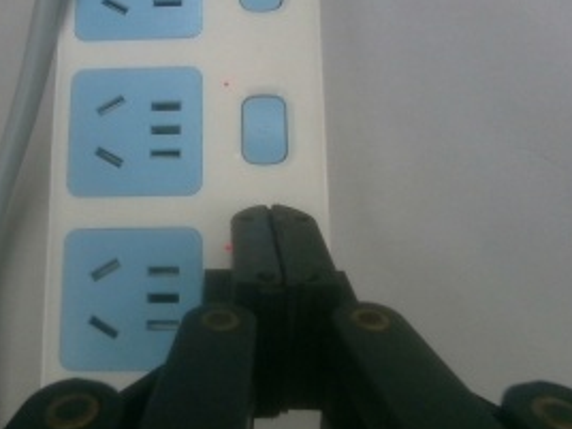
From this vantage point, how far off is pixel (553,376)?

145 mm

Compute the depth of pixel (342,197) in camera coordinates.

147 mm

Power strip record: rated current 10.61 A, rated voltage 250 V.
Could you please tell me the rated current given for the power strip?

10.61 A

How far off is the power strip near (141,150) from whoever took this picture?

114 mm

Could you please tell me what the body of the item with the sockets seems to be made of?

It seems to be made of hard plastic.

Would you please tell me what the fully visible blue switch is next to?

It is next to a blue socket panel, on that panel's right.

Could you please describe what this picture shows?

A closed black gripper is held over a white power strip with blue socket panels and blue switches, lying on a plain pale surface with a grey cable at the left.

For this image, determine the depth of pixel (474,410).

57 mm

